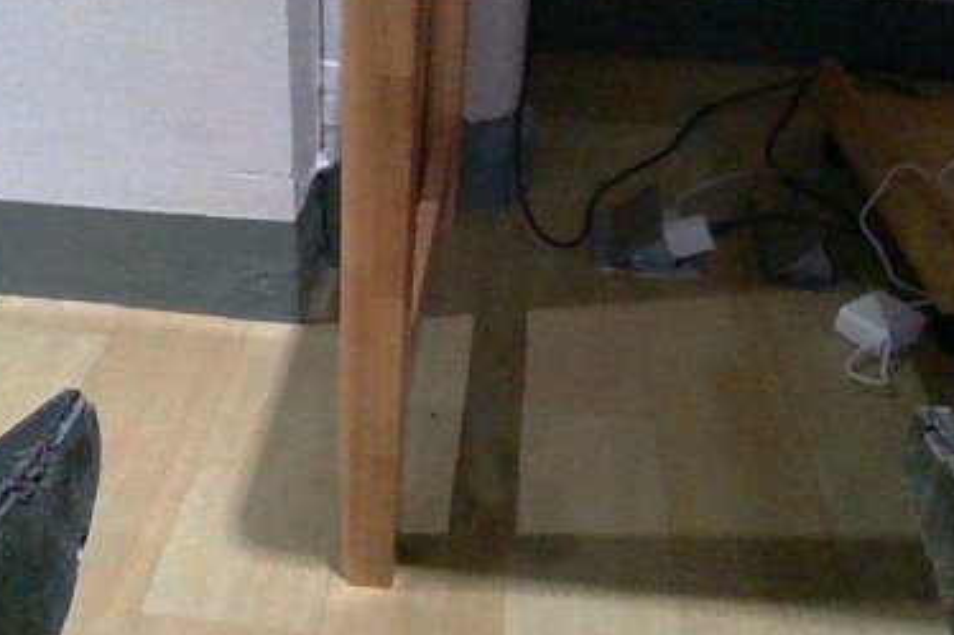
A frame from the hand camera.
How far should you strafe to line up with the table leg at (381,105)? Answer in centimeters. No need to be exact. left: 2 cm
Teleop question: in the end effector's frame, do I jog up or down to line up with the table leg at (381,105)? down
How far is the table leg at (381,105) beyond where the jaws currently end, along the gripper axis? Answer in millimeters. 378 mm
